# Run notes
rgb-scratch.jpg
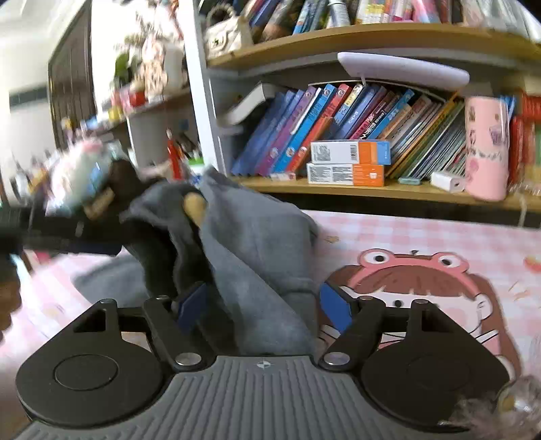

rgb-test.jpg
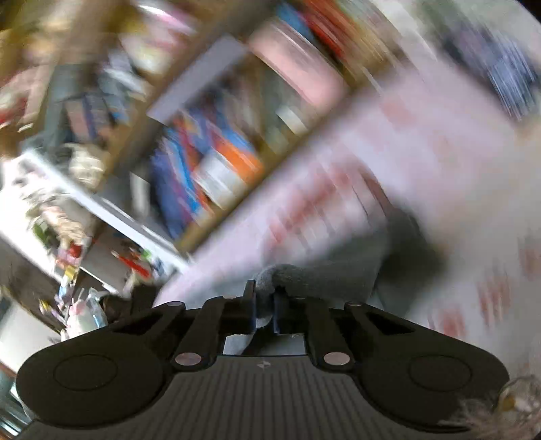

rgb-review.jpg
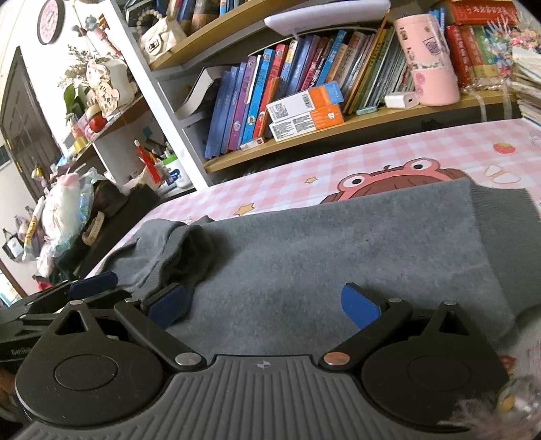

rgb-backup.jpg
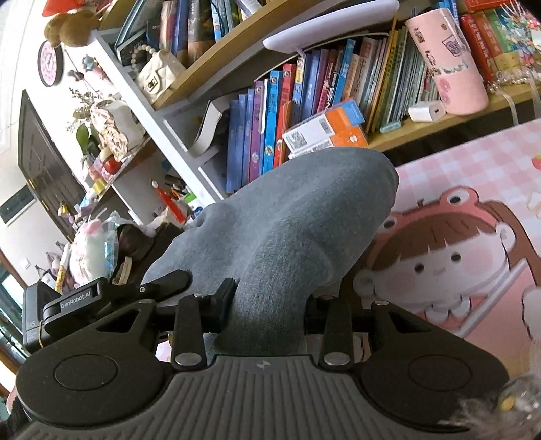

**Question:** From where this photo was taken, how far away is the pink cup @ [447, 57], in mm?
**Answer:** about 222 mm

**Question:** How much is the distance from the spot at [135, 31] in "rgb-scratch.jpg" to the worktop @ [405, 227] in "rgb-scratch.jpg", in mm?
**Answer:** about 1005 mm

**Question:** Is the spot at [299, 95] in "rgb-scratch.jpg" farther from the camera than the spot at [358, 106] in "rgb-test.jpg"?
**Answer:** yes

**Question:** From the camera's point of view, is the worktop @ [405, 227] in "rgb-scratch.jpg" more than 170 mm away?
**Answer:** yes

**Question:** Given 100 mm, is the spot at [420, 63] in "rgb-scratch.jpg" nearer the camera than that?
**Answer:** no

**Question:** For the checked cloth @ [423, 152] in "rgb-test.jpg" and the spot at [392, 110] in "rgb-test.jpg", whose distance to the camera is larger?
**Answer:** the spot at [392, 110] in "rgb-test.jpg"

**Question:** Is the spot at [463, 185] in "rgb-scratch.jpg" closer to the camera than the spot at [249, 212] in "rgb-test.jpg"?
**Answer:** yes

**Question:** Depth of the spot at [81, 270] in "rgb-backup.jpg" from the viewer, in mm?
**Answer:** about 564 mm

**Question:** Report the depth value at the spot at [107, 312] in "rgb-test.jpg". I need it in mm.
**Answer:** about 651 mm

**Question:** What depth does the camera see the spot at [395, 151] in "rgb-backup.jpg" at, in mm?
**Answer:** about 386 mm

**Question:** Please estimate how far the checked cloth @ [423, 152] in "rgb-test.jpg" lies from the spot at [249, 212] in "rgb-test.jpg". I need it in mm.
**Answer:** about 356 mm

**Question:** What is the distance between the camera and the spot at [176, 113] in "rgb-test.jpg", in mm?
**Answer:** about 474 mm

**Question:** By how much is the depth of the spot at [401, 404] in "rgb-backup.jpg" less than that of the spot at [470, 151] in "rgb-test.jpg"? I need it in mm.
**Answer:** 125 mm

